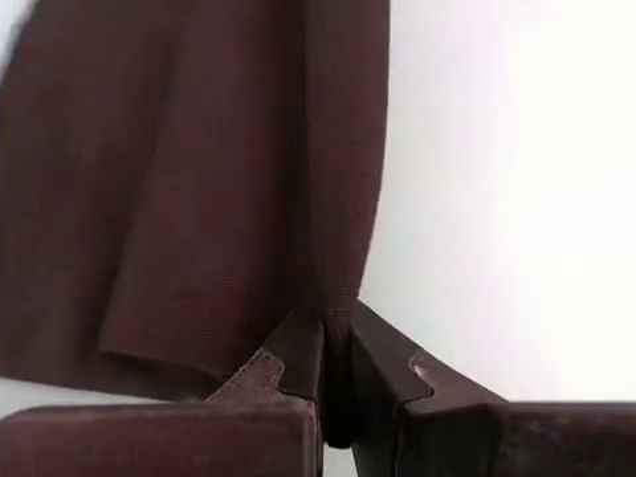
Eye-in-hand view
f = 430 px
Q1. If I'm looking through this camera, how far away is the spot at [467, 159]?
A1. 17 centimeters

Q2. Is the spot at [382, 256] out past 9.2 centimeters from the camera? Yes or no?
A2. yes

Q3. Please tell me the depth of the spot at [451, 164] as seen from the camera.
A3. 17 centimeters

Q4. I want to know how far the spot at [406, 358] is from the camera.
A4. 7 centimeters

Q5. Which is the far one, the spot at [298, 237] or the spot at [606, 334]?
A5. the spot at [606, 334]

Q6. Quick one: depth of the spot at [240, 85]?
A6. 15 centimeters

